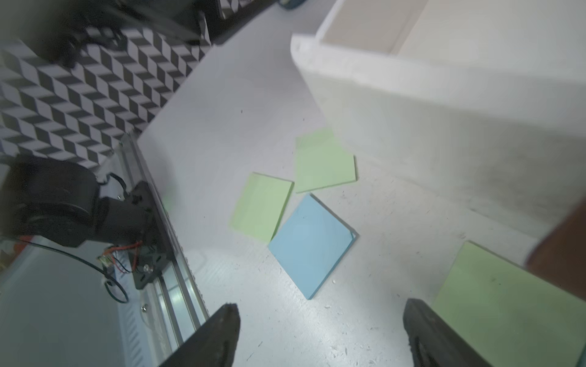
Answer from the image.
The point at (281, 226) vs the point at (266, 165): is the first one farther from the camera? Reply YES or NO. NO
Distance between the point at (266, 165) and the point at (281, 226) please 3.5 in
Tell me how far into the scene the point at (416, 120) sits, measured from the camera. 3.9 in
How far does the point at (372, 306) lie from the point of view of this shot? 7.2 in
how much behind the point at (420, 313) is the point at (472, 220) 3.7 in
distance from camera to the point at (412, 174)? 6.9 in
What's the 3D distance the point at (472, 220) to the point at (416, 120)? 5.0 in
